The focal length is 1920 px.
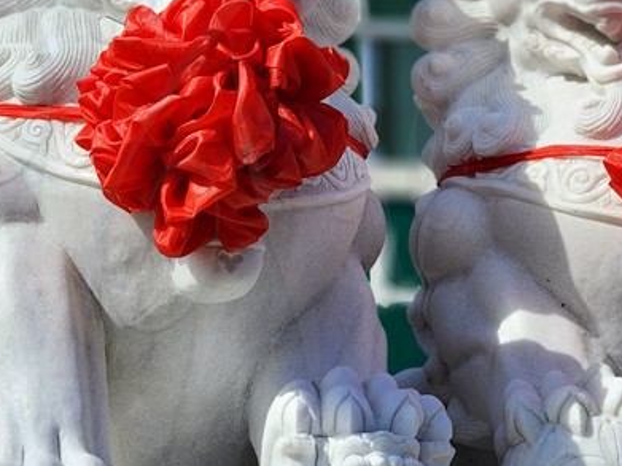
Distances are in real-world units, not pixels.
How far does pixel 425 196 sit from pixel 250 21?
44 centimetres

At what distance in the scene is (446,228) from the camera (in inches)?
82.9

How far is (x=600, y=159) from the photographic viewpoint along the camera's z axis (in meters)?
2.03

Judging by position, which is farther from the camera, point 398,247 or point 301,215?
point 398,247

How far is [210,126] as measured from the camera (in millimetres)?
1738

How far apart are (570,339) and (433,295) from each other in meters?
0.21

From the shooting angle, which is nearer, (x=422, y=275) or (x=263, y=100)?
(x=263, y=100)

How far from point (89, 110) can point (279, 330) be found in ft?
0.95

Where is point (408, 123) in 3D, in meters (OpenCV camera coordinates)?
(0.37, -0.42, 7.36)

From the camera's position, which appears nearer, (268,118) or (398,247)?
(268,118)

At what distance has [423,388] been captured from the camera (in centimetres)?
222

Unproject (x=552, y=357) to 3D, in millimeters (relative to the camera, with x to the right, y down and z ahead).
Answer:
(251, 129, 1990)

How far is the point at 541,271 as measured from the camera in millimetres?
2050

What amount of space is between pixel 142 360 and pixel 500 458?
0.39 meters

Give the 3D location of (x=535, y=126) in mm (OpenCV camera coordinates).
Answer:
(246, -117, 2095)

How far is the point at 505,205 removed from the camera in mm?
2071

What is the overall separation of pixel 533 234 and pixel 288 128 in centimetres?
39

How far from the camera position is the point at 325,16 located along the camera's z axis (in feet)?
6.66

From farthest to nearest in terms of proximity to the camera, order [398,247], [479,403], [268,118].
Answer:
[398,247] → [479,403] → [268,118]

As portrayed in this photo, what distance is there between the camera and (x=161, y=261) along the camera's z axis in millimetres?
1849

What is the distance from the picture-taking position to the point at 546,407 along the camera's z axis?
6.30 feet

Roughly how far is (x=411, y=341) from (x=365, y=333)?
1.11m

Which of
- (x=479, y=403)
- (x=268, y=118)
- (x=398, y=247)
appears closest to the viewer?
(x=268, y=118)
